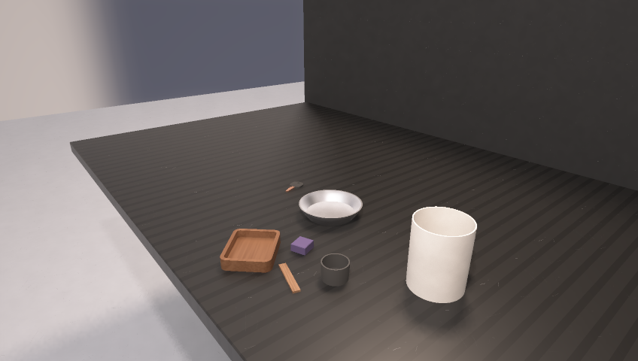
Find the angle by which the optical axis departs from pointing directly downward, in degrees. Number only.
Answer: 67
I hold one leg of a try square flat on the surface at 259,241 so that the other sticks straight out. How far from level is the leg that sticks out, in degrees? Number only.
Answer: 89
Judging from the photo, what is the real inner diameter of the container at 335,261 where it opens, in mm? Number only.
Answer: 35
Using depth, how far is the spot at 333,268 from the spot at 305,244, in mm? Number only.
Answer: 60
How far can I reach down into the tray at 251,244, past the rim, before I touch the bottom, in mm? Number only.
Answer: 12
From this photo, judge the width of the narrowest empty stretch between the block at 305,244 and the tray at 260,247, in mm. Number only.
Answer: 19
